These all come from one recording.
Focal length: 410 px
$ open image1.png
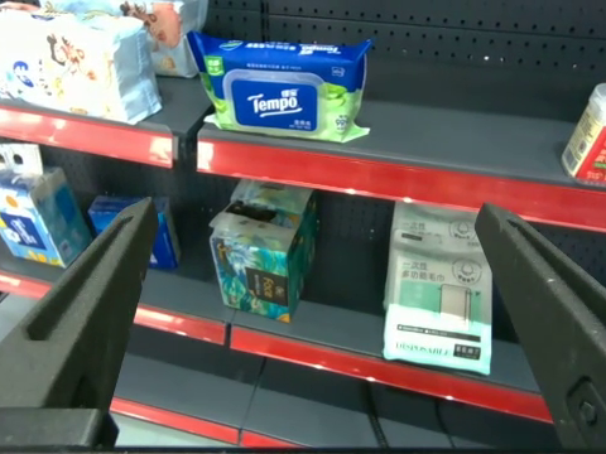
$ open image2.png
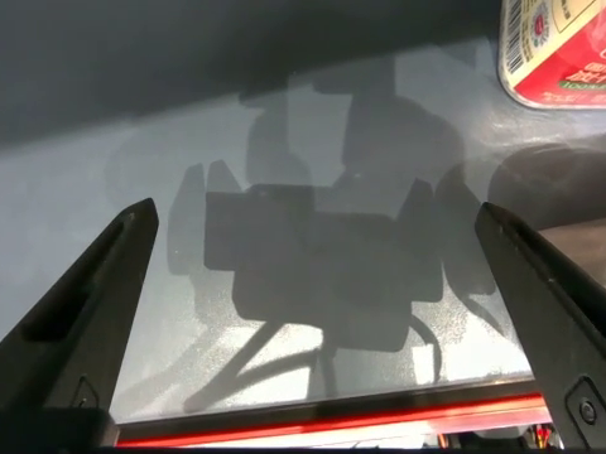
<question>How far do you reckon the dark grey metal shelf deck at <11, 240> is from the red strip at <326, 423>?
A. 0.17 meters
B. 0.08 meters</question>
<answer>A</answer>
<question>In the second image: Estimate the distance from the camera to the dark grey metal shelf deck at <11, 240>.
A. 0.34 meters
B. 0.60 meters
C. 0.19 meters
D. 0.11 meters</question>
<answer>C</answer>
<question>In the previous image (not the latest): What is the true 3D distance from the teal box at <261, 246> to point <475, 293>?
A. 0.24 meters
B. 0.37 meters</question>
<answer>B</answer>
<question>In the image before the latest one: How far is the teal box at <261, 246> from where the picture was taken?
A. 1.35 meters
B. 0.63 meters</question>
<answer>B</answer>
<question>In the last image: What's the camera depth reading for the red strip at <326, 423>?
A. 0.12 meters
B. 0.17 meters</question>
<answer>B</answer>
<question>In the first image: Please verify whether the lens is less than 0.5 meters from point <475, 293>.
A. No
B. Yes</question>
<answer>A</answer>
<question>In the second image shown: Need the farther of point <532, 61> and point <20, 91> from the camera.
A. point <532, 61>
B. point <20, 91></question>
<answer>B</answer>
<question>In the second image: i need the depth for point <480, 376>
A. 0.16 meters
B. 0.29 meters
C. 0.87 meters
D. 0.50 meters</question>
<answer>A</answer>
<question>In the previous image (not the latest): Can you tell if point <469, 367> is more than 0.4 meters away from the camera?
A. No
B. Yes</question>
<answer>B</answer>
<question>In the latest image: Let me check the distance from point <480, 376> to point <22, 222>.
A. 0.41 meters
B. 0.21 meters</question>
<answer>B</answer>
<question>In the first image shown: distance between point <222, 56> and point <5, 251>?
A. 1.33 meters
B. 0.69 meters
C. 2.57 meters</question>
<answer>B</answer>
